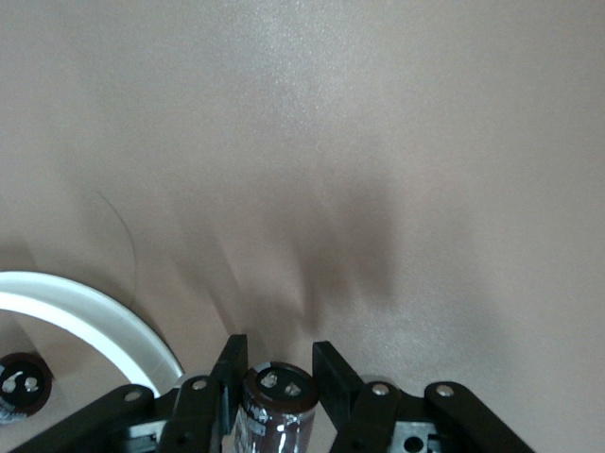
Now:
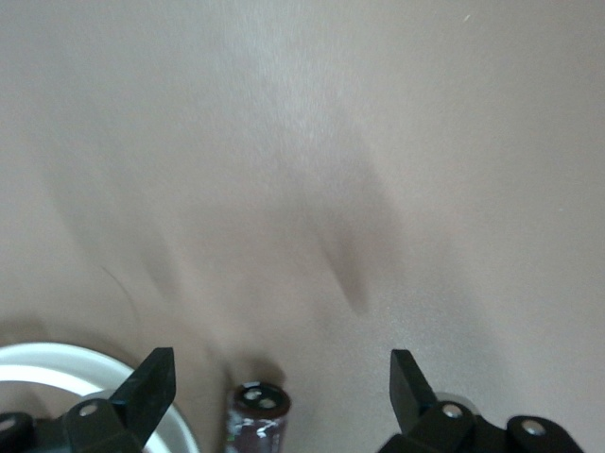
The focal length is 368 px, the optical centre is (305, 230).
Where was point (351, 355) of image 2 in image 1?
[368, 315]
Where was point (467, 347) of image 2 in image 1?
[495, 317]
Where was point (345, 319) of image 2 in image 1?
[366, 275]
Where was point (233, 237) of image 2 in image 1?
[250, 173]
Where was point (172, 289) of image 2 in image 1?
[177, 226]
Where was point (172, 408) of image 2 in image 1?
[169, 354]
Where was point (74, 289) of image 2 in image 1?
[67, 217]
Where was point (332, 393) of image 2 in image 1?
[343, 353]
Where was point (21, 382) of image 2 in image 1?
[7, 313]
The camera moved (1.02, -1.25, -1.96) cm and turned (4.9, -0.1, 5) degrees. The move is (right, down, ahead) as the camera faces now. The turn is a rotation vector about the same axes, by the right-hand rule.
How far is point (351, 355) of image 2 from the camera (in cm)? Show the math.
Match in image 1: (368, 315)
Lens distortion: small
With the camera's turn undone = (368, 315) rotated by (-4.9, 0.1, -5) degrees = (379, 343)
Disparity in x = 379 - 351 = 28 px
Pixels from centre = 379 - 305 = 74 px
Depth = (focal length * move right - pixels from centre * move ahead) / disparity = (368 * 1.02 - 74 * (-1.96)) / 28 = (375.36 - (-145.04)) / 28 = 520.4 / 28 = 18.6 cm
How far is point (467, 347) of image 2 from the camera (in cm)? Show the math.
Match in image 1: (495, 317)
Lens distortion: small
With the camera's turn undone = (495, 317) rotated by (-4.9, 0.1, -5) degrees = (508, 334)
Disparity in x = 508 - 467 = 41 px
Pixels from centre = 508 - 305 = 203 px
Depth = (focal length * move right - pixels from centre * move ahead) / disparity = (368 * 1.02 - 203 * (-1.96)) / 41 = (375.36 - (-397.88)) / 41 = 773.24 / 41 = 18.9 cm
